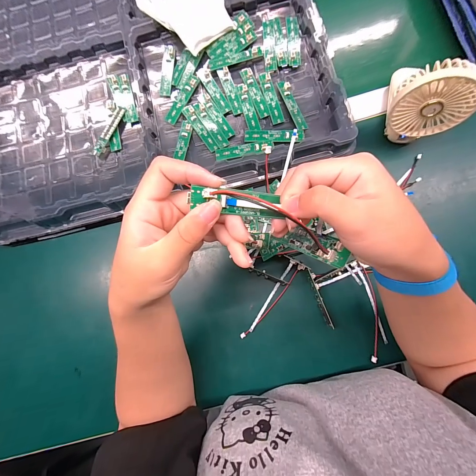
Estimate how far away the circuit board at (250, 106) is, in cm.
36.2
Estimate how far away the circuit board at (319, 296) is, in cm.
33.1
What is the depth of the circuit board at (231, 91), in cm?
37.0
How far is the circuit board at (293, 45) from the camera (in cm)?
36.4
